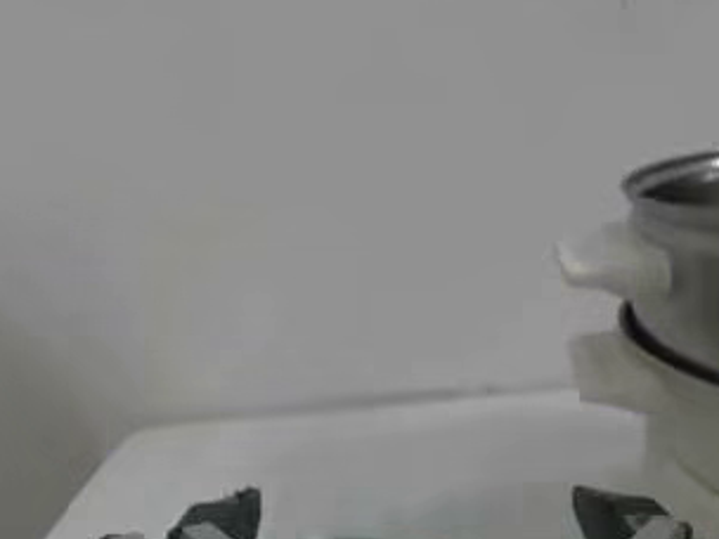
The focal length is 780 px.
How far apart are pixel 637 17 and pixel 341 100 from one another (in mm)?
247

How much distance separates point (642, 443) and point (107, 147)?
1.656 ft

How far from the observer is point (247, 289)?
707 millimetres

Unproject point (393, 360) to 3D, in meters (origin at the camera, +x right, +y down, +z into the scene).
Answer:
(0.032, 0.085, 0.713)

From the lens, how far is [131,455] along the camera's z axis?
67.6 centimetres

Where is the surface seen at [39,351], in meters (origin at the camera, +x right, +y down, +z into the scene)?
(-0.302, 0.078, 0.735)

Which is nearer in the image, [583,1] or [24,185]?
[583,1]

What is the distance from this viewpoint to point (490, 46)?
0.643 m

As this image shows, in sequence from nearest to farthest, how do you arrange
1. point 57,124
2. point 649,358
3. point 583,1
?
point 649,358
point 583,1
point 57,124

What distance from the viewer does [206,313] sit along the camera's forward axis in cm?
71.5

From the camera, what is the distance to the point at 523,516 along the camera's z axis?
0.503 metres

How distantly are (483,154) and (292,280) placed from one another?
0.201 metres

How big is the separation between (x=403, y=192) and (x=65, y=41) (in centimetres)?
31.0

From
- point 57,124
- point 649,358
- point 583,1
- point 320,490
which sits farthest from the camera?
point 57,124

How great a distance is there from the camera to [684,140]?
2.131ft

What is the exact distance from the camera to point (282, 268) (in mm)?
700

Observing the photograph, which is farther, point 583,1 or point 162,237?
point 162,237

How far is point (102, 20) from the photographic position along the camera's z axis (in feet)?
2.165

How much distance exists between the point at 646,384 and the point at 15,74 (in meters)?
0.575

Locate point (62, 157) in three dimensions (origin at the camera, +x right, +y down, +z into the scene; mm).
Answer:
(-258, -97, 690)

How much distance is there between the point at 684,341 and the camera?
0.337m

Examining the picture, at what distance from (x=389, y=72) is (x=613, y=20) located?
0.185 meters

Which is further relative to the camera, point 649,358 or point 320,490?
point 320,490
